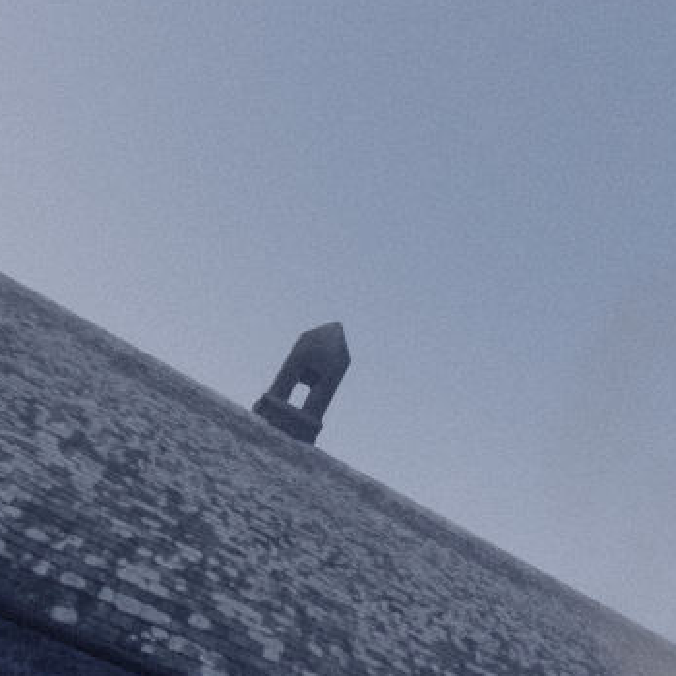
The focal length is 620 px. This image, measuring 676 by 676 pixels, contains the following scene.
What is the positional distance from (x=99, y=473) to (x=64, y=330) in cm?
569

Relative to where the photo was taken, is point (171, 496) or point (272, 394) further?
point (272, 394)

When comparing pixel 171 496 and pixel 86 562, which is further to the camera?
pixel 171 496

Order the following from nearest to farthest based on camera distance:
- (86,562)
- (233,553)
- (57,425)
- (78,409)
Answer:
(86,562) → (233,553) → (57,425) → (78,409)

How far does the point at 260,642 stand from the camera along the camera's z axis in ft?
31.6

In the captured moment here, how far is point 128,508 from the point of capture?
1099 centimetres

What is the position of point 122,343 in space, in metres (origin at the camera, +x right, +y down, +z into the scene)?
(-5.40, 0.31, 16.68)

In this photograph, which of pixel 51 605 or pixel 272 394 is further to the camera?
pixel 272 394

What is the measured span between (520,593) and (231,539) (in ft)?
29.7

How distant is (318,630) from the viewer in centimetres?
1064

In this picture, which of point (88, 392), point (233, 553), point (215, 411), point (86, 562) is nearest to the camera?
point (86, 562)

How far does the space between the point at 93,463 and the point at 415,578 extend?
296 inches

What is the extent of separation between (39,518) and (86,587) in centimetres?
145

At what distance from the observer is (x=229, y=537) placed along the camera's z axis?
1178 centimetres

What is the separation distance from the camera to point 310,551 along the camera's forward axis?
1289cm

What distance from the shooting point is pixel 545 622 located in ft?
50.7

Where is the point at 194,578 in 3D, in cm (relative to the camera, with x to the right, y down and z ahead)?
(-231, 404, 1022)

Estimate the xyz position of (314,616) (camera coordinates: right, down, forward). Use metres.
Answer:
(-0.38, 5.14, 10.93)

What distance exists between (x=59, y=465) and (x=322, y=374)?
851 centimetres

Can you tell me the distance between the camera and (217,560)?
10.9 meters

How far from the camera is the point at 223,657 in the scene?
8995 mm

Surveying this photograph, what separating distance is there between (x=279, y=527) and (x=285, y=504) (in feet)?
3.52

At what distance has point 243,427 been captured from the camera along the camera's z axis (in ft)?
54.2
